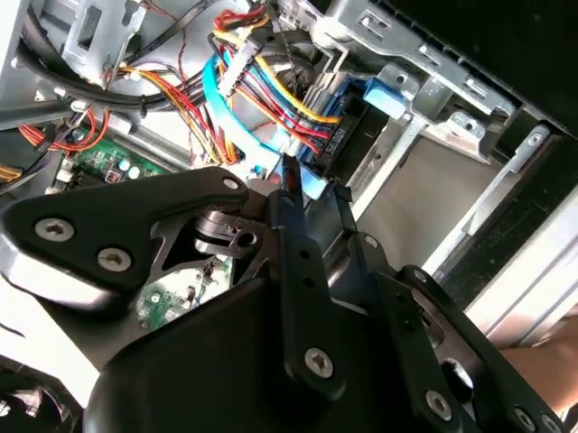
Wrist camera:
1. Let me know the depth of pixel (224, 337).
0.068 m
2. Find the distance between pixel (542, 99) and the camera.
0.132 m
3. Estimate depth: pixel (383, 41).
0.129 m
